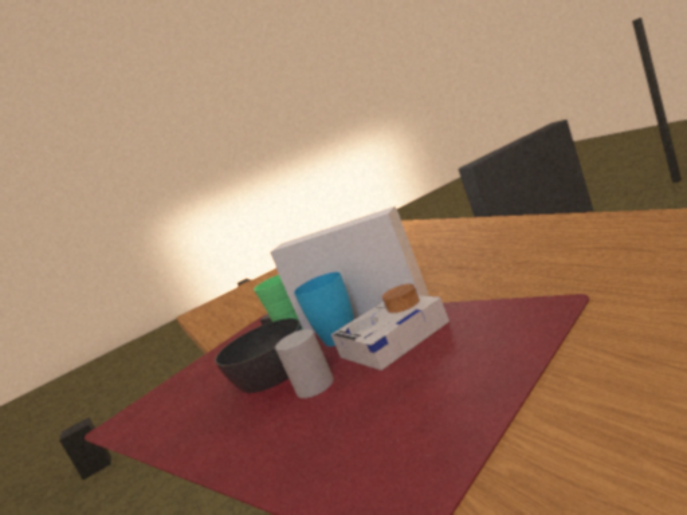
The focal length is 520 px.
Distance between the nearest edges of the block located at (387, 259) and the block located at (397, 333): 1.1 cm
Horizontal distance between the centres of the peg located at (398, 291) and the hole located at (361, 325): 6.2 cm
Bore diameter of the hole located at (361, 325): 4.7 cm
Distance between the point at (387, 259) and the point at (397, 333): 14.5 cm
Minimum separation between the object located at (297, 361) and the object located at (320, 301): 7.1 cm
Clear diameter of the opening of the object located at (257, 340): 12.5 cm
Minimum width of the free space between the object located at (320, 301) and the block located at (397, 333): 2.7 cm
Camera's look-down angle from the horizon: 12 deg
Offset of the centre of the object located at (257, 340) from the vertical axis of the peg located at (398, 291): 21.0 cm
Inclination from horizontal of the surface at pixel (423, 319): 89 deg
